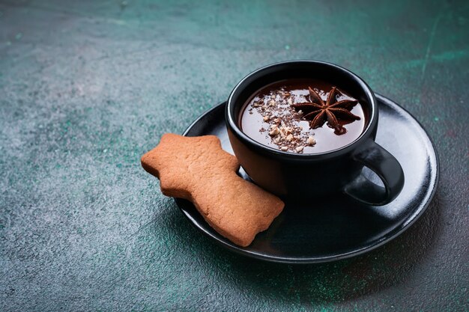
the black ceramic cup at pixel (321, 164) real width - 7.5 centimetres
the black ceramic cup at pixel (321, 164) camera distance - 41.5 centimetres
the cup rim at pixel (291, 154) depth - 41.2 centimetres
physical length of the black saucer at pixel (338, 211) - 13.5 centimetres
